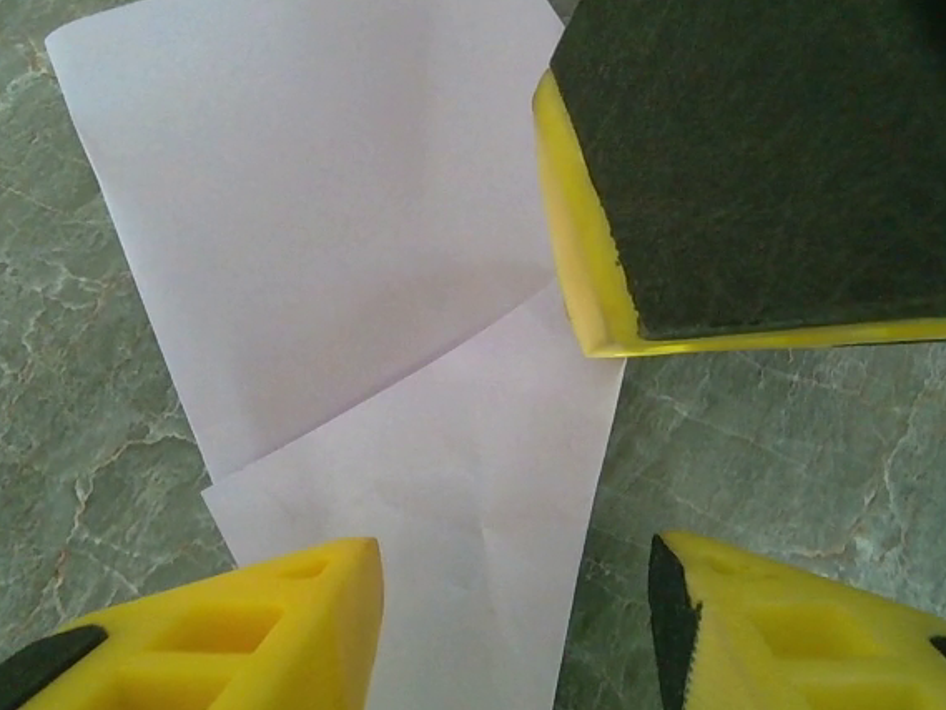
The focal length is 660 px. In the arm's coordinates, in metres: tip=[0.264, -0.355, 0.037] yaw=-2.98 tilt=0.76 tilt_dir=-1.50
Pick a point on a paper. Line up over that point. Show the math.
Paper: at (468, 464)
Spot straight below the gripper: (500, 561)
Offset right in the image ~ -0.006 m
Offset up in the image ~ 0.016 m
Image right, in the arm's axes = (cos(yaw), sin(yaw)) = (cos(-2.98), sin(-2.98)) = (-0.987, -0.161)
Image up, in the arm's axes = (-sin(yaw), cos(yaw)) = (0.161, -0.987)
Move = offset right * image right + offset up * image up = -0.006 * (-0.987, -0.161) + 0.016 * (0.161, -0.987) = (0.008, -0.015) m
New position = tip + move = (0.264, -0.355) + (0.008, -0.015) = (0.272, -0.370) m
Length of the move = sqrt(0.008**2 + (-0.015)**2) = 0.017 m
Lined up before moving (within 0.02 m)? 0.017 < 0.02, so yes
